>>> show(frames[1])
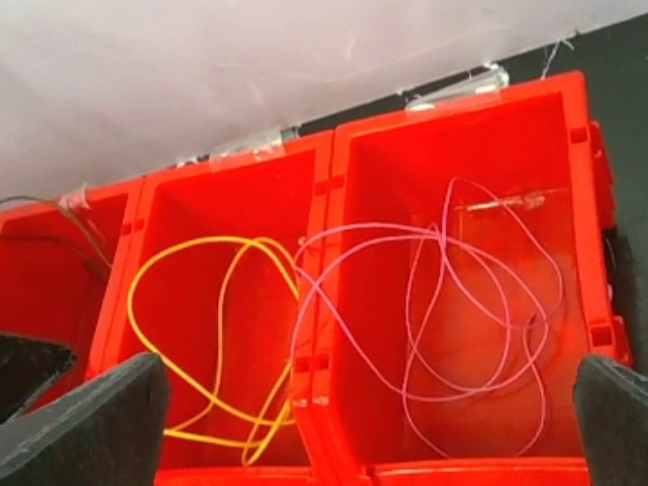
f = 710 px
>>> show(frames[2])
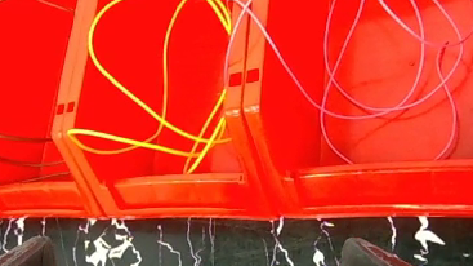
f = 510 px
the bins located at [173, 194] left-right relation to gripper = left
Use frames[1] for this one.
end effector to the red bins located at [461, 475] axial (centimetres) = 4.3
